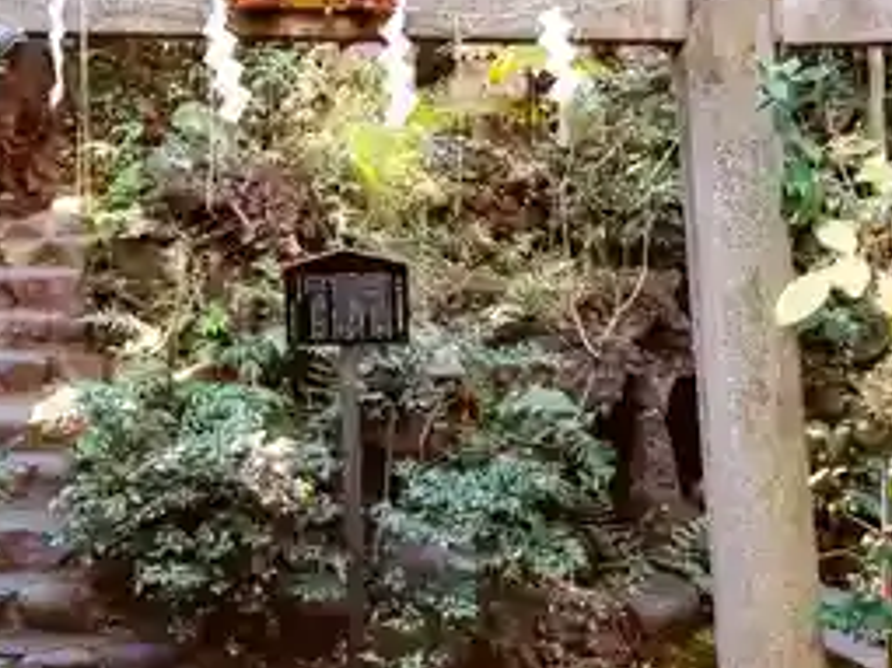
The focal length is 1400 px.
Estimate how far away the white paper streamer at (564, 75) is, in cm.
417.2
